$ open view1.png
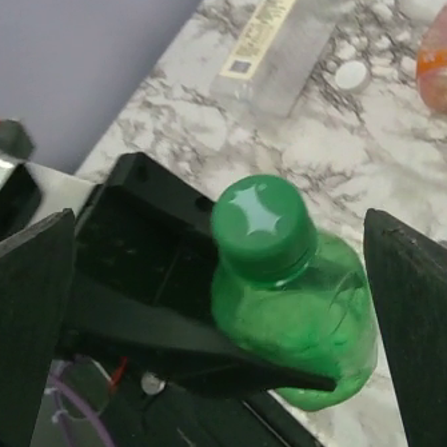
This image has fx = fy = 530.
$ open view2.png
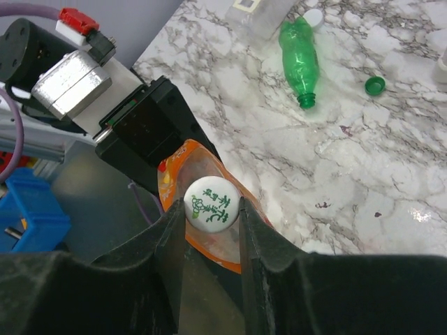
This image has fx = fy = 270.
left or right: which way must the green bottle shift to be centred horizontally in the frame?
left
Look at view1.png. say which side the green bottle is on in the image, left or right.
right
